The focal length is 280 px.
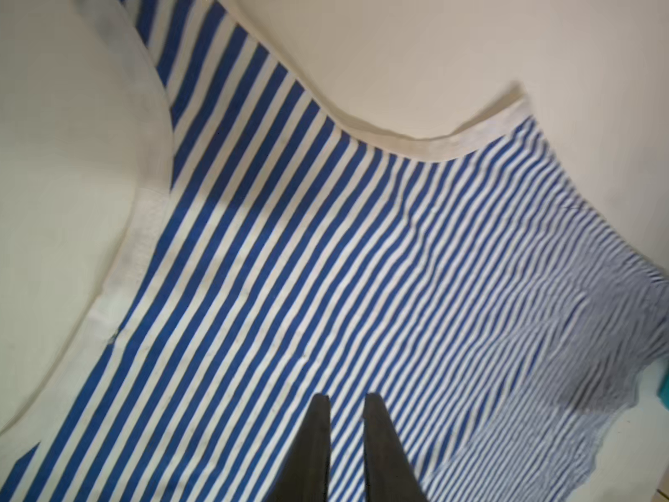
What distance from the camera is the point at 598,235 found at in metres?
0.231

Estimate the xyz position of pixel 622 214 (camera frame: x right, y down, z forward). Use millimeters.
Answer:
(256, -30, 234)

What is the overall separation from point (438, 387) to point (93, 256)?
22.5 centimetres

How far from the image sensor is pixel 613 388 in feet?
0.981

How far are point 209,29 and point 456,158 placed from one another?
14.2 cm

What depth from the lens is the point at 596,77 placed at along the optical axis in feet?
0.625

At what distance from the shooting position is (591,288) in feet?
0.805

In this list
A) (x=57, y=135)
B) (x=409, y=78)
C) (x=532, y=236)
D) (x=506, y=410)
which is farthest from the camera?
(x=506, y=410)

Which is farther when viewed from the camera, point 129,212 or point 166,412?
point 166,412

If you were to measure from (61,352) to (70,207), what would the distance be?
0.204ft

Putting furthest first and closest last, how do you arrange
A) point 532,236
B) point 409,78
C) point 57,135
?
point 532,236 > point 409,78 > point 57,135

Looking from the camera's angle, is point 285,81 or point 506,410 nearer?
point 285,81

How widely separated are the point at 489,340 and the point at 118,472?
0.247 meters

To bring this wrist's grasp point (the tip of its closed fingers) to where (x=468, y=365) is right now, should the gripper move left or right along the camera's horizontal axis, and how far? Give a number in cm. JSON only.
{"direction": "right", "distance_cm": 10.3}

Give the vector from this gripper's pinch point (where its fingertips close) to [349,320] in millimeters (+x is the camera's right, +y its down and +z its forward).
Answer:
(6, -10, 80)

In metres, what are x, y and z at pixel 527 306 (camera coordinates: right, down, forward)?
(0.159, 0.042, 0.223)

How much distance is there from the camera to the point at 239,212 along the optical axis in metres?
0.141

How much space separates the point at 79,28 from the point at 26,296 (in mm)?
102

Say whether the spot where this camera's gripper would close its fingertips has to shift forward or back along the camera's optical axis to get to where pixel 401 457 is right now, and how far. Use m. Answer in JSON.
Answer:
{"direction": "back", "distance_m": 0.028}

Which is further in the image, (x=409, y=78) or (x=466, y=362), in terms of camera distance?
(x=466, y=362)

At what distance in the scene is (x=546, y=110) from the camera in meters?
0.184

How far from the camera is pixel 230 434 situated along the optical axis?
0.167 meters

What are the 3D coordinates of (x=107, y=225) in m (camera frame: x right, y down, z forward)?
(-0.098, -0.010, 0.126)

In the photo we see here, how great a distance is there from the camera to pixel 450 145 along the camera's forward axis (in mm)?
167

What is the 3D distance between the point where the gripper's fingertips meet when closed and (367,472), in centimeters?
2.0

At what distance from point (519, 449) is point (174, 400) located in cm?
31.0

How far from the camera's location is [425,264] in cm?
18.1
